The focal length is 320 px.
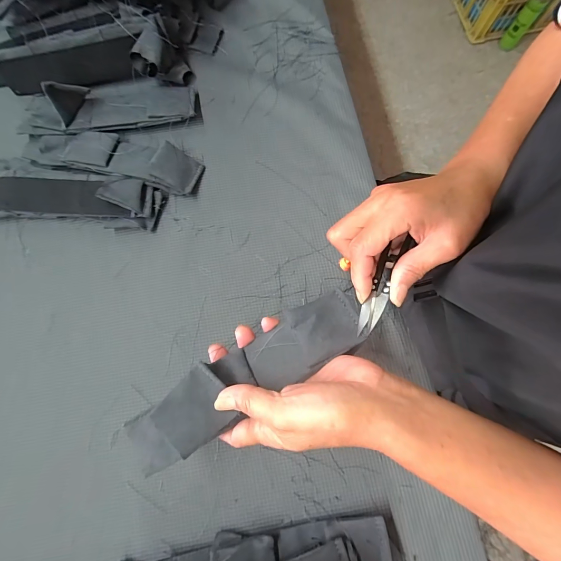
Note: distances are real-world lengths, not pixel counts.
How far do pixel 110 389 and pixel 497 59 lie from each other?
1817 millimetres

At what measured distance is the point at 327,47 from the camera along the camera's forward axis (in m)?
0.41

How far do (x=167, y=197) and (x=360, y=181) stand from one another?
21.8cm

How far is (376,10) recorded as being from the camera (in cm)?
144.8

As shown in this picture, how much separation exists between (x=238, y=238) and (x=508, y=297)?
0.25 meters

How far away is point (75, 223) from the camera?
355 mm

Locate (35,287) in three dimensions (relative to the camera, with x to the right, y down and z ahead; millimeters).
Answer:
(-259, 8, 339)

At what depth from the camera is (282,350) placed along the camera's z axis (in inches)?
9.50

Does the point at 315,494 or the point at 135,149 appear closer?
the point at 315,494

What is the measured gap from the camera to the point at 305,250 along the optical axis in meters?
0.35

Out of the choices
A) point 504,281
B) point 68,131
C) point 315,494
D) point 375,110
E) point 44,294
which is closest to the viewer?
point 504,281

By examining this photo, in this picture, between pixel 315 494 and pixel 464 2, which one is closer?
pixel 315 494

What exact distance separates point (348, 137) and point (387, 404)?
1.000ft

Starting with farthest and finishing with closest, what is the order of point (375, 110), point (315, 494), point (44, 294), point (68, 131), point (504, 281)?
1. point (375, 110)
2. point (68, 131)
3. point (44, 294)
4. point (315, 494)
5. point (504, 281)

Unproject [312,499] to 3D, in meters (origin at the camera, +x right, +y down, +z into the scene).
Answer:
(0.030, 0.201, 0.294)

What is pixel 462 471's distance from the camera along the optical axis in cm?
18.3

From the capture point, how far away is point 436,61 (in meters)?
1.37

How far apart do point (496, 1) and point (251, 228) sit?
158.1 cm

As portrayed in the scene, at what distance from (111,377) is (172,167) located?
0.747ft

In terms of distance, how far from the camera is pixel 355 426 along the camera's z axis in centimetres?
17.9

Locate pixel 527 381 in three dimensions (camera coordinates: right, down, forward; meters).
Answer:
(0.141, 0.058, 0.183)

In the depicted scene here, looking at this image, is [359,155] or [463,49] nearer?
[359,155]

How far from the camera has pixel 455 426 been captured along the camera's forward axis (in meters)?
0.20
